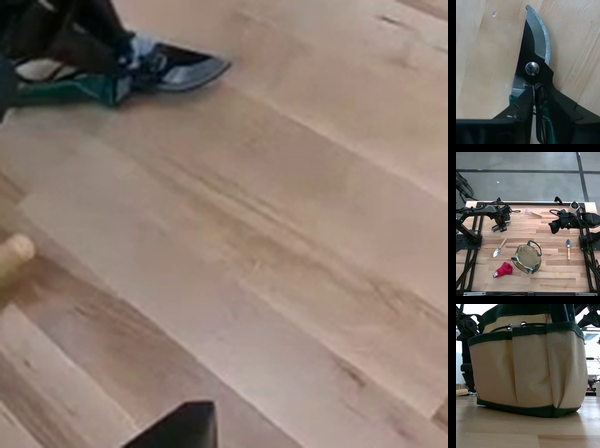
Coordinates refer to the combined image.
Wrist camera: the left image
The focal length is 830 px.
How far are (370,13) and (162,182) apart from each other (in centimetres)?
15.2

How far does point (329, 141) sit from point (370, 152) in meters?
0.03

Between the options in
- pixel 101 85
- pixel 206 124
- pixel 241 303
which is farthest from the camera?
pixel 101 85

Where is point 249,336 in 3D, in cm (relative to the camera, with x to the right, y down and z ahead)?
(1.3, 5.7, 41.4)

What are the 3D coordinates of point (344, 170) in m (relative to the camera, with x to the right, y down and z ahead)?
(0.064, -0.028, 0.433)

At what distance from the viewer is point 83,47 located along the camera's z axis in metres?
0.47

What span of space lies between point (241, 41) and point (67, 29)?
11.9 centimetres

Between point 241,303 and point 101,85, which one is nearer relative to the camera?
point 241,303

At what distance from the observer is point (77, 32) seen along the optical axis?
1.476 ft

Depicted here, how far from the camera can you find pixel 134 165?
50.5 centimetres

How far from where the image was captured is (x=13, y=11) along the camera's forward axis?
422 millimetres

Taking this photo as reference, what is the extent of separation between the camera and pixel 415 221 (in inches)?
15.72

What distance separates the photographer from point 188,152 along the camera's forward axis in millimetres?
489

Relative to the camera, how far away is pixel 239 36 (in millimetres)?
512

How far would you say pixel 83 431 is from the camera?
1.426 feet

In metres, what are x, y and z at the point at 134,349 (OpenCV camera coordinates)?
(-0.047, 0.067, 0.443)

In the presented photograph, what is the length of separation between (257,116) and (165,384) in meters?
0.16

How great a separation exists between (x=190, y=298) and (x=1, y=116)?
0.428 feet

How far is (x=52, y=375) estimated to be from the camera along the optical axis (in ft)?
1.51

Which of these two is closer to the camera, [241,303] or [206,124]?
[241,303]

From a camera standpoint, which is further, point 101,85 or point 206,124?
point 101,85

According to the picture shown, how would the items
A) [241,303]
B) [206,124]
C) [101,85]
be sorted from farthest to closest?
[101,85] → [206,124] → [241,303]

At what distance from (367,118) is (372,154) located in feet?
0.08
